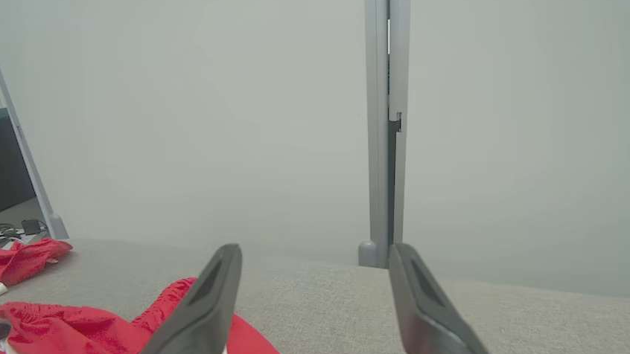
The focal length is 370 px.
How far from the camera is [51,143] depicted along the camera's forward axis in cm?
100.5

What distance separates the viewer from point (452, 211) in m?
0.683

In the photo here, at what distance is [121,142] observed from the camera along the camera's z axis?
91.8 centimetres

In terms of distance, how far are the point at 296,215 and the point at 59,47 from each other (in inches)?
27.36

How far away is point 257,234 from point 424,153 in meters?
0.423

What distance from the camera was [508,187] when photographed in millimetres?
636

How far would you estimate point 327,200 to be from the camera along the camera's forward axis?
2.523ft

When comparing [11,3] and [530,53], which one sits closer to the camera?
[530,53]

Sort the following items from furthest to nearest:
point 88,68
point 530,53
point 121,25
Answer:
point 88,68, point 121,25, point 530,53

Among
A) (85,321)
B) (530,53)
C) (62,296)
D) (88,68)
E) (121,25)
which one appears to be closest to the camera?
(85,321)

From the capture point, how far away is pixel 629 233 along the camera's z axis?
58.7 centimetres

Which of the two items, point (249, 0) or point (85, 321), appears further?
point (249, 0)

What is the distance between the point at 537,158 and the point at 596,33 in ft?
0.617

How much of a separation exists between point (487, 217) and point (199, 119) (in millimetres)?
619

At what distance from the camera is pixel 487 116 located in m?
0.617

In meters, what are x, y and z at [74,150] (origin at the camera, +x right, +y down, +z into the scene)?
(-0.646, -0.071, 0.983)

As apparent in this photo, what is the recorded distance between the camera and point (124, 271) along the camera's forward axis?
1.509 ft

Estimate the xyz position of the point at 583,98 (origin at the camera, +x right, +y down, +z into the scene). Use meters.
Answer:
(0.399, -0.116, 0.562)

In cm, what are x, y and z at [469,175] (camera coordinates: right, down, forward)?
(27.1, -0.2, 65.4)

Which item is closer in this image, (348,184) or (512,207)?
(512,207)

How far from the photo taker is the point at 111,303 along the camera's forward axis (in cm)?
38.1

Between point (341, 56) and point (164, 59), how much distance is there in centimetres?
38.6

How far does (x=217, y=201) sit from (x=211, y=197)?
0.018m
